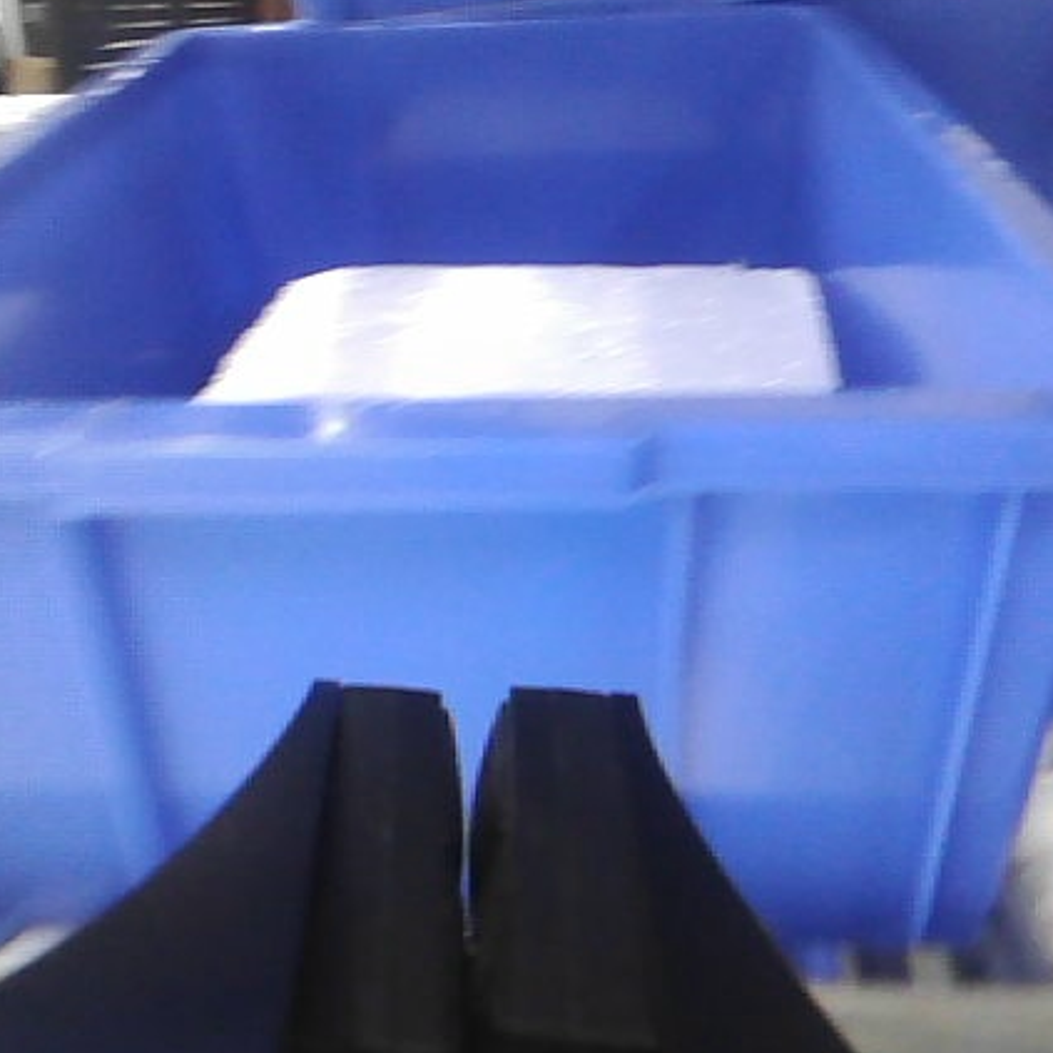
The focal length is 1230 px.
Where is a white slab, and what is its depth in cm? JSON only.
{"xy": [526, 334], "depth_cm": 52.1}
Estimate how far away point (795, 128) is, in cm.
62.5
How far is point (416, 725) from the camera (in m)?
0.11
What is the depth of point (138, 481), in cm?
25.4
